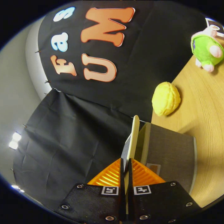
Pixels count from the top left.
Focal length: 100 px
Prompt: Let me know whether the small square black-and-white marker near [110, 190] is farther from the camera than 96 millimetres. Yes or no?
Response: No

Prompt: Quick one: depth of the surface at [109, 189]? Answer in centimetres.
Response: Roughly 6.0 centimetres

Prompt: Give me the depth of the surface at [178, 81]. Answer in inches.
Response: Roughly 17.7 inches

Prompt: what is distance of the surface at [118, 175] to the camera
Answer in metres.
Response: Roughly 0.092 metres

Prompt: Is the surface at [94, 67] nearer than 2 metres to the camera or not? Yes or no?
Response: Yes

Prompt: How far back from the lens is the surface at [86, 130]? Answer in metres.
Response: Roughly 0.934 metres

